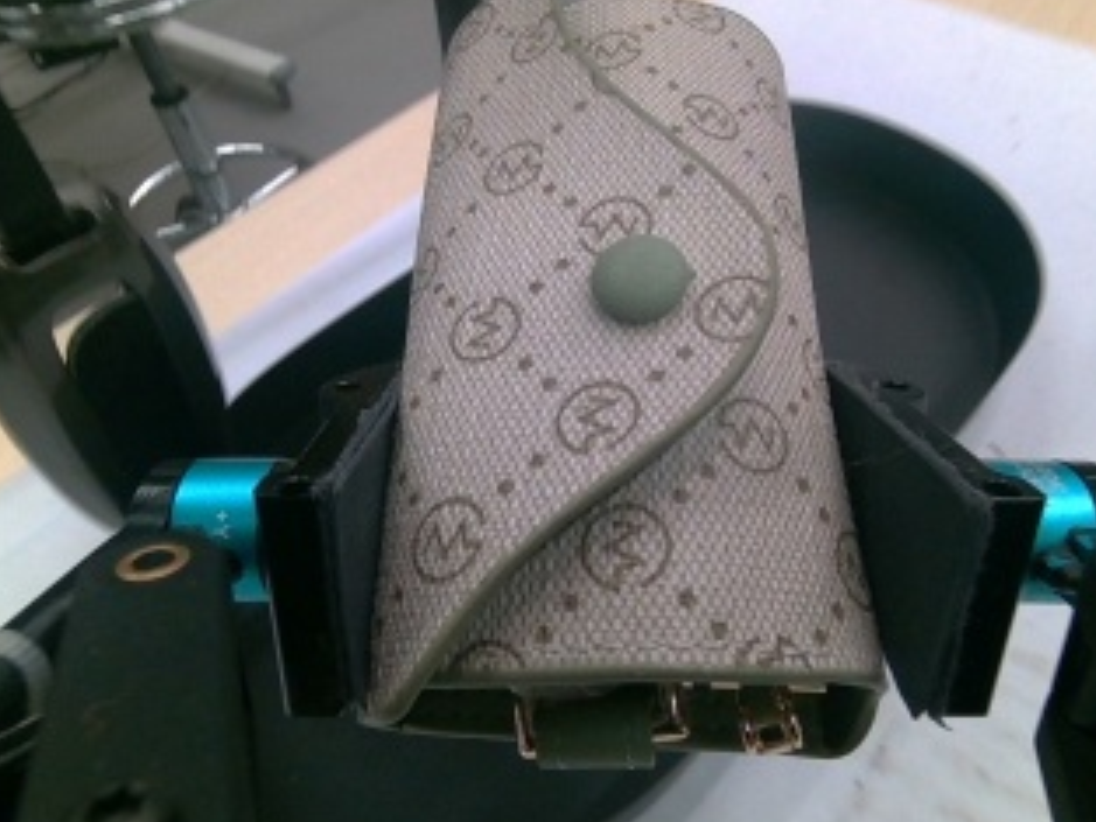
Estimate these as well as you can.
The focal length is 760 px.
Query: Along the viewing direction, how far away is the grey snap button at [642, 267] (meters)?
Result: 0.085 m.
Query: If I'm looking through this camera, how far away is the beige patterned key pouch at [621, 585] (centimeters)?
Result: 7.6 cm.
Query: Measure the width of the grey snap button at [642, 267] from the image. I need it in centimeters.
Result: 1.0 cm.
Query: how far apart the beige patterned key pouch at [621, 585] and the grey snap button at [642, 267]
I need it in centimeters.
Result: 3.5 cm.
